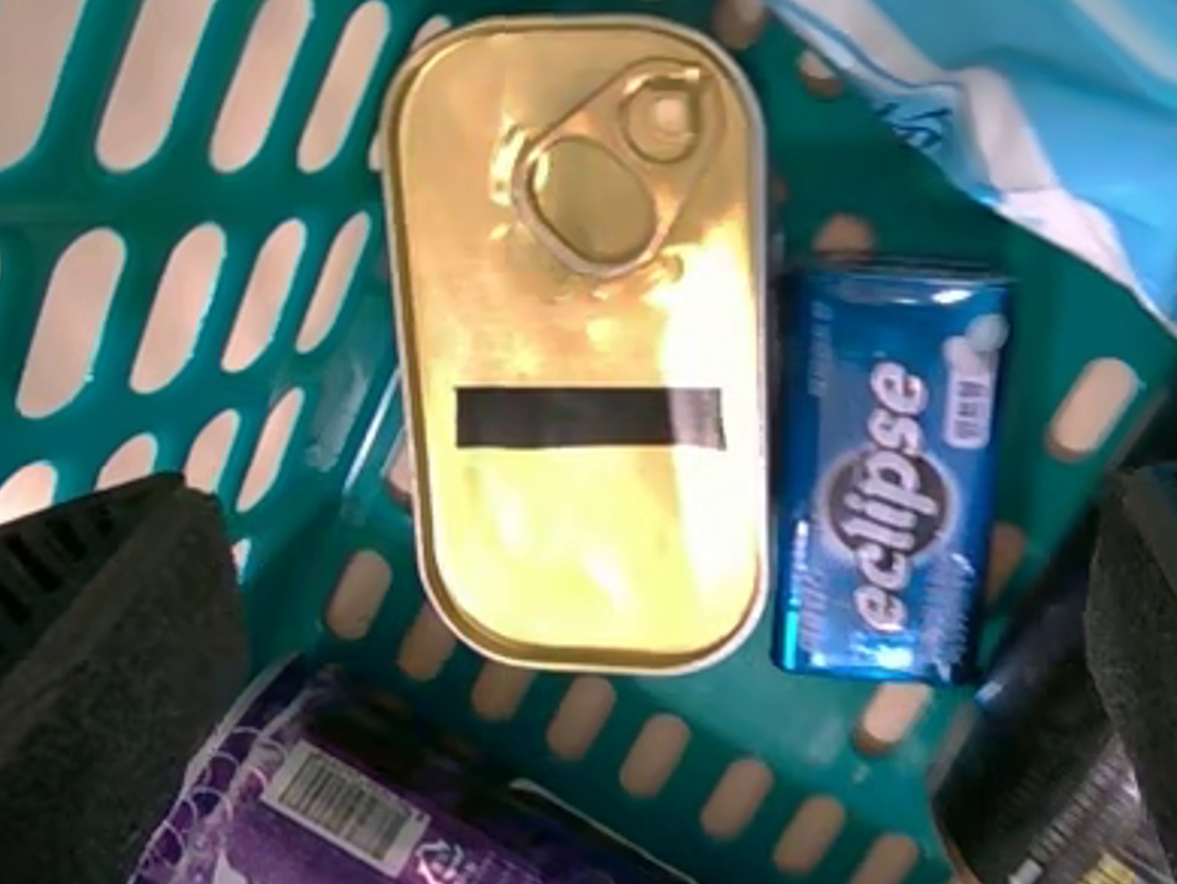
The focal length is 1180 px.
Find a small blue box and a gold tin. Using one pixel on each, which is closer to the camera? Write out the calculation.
Small blue box: at (891, 349), depth ≈ 19.9 cm
Gold tin: at (576, 177), depth ≈ 17.3 cm
Comparison: 17.3 < 19.9
Closer to the camera: gold tin
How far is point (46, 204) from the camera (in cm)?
12.8
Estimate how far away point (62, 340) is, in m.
0.14
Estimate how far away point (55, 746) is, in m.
0.08
